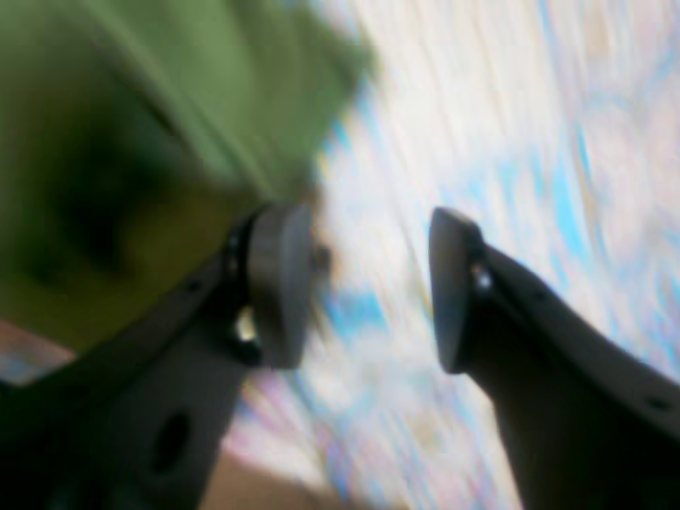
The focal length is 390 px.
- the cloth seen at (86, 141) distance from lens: 7 inches
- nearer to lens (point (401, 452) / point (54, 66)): point (54, 66)
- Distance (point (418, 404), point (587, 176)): 6 inches
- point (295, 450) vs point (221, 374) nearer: point (221, 374)
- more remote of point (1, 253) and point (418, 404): point (418, 404)
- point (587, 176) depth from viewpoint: 8 inches
